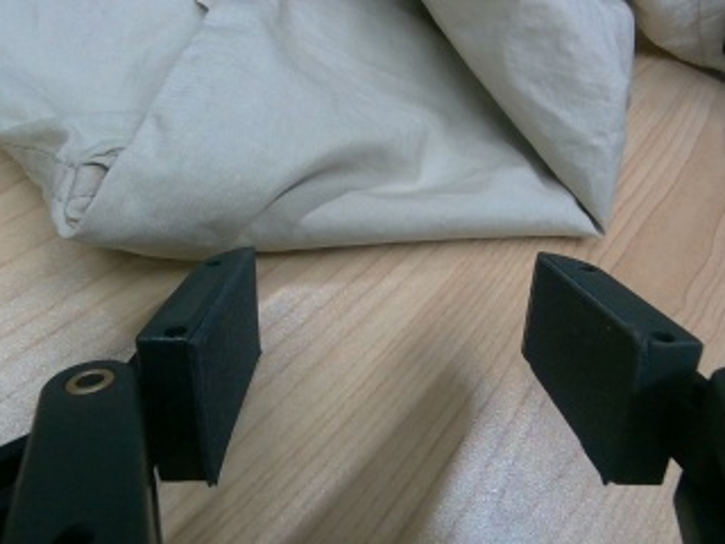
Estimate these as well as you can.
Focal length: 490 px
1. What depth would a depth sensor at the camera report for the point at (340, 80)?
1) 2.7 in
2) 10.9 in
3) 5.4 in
3
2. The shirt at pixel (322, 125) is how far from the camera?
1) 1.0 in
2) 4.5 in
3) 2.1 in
2
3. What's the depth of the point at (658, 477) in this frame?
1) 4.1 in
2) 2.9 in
2
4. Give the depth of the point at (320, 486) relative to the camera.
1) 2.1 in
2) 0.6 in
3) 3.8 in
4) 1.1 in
3
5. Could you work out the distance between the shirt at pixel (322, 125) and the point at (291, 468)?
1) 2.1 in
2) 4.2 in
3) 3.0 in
3
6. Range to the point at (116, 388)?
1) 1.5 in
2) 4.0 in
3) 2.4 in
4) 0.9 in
3
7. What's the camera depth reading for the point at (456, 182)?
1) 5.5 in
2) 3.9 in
1
